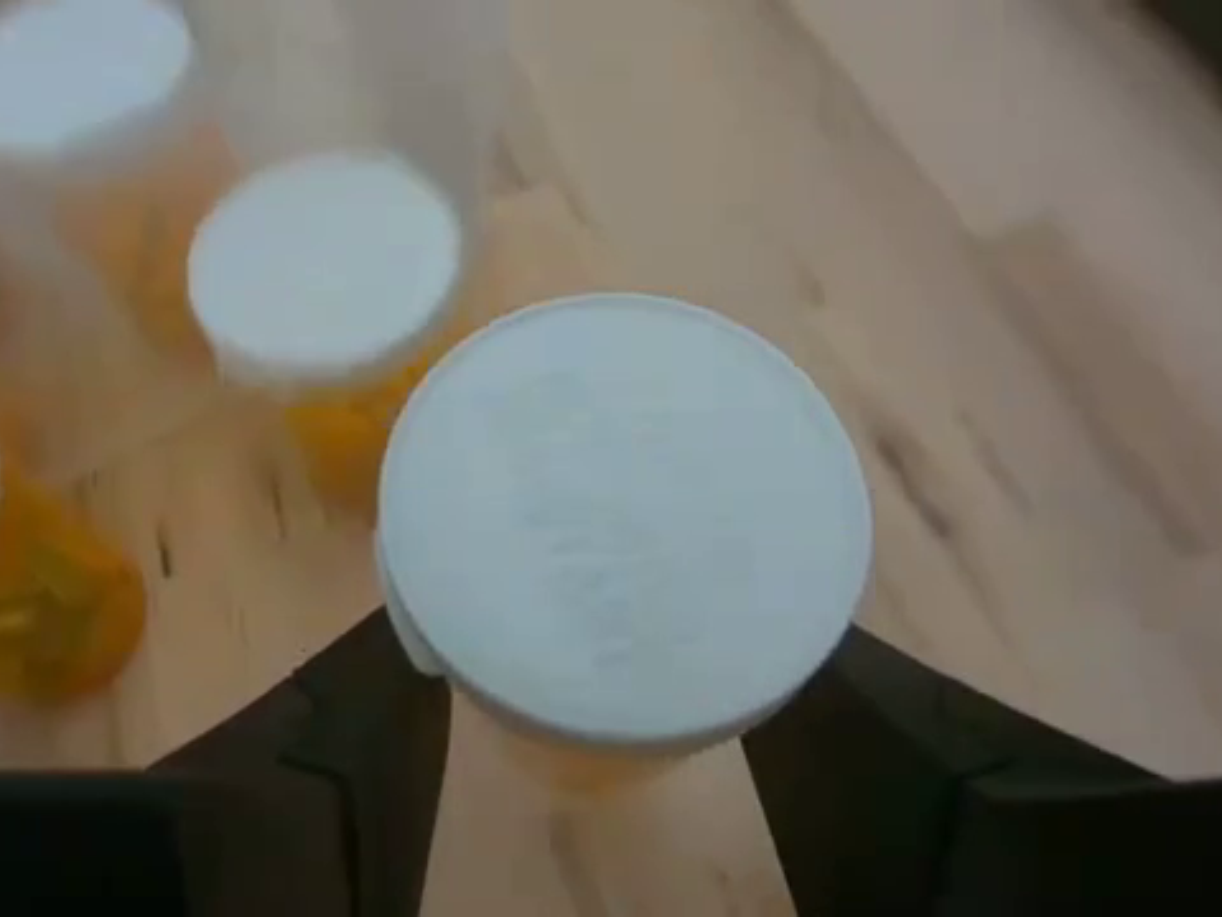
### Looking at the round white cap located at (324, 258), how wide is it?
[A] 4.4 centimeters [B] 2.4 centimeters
A

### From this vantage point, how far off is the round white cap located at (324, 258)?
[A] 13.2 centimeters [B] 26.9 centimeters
A

